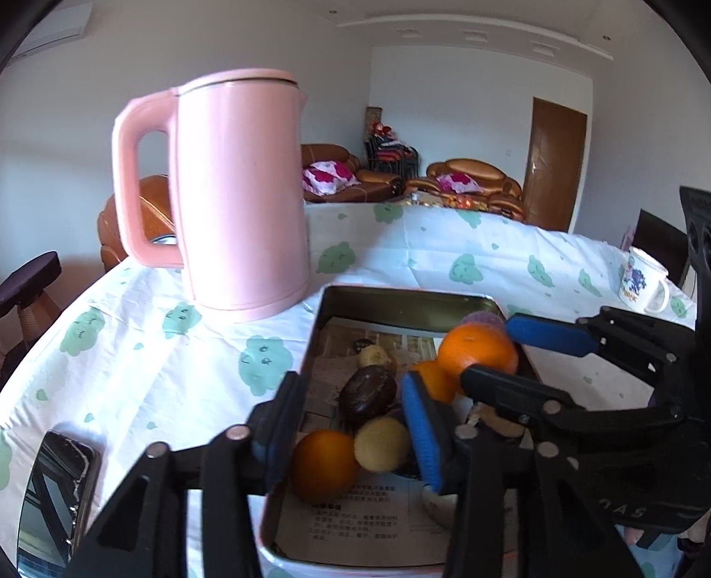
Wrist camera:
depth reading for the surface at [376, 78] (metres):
3.7
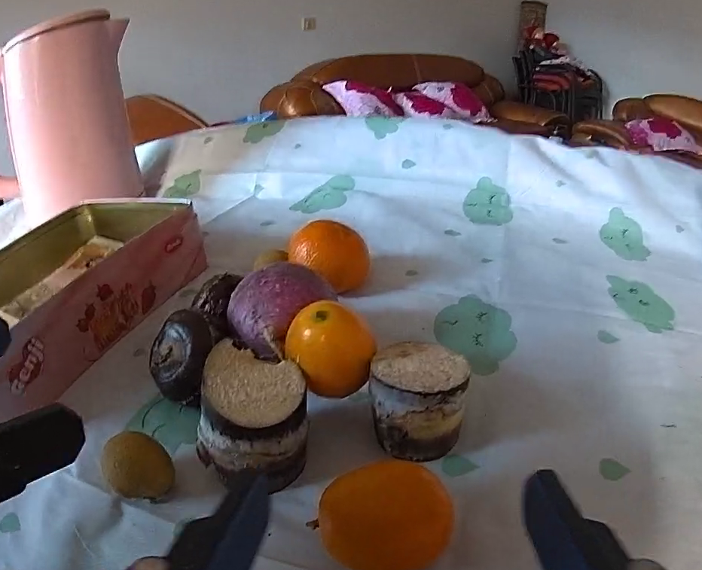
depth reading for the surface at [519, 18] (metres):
3.8
